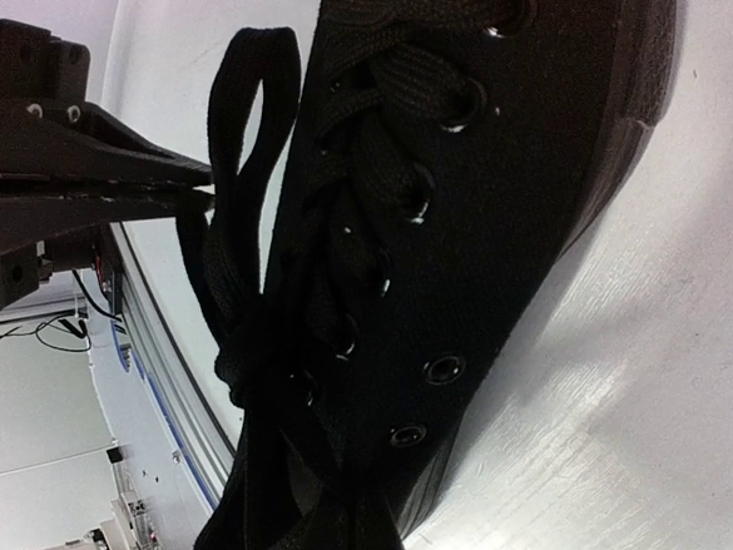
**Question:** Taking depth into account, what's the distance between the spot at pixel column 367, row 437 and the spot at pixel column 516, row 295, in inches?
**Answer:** 1.6 in.

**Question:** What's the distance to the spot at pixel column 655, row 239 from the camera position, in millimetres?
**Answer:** 79 mm.

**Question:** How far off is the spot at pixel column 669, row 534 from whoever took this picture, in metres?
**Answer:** 0.077 m.

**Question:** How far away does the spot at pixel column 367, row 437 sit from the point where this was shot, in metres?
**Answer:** 0.084 m.

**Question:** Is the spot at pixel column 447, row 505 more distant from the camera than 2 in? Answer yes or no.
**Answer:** Yes.

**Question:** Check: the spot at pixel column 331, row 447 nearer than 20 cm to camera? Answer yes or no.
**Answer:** Yes.

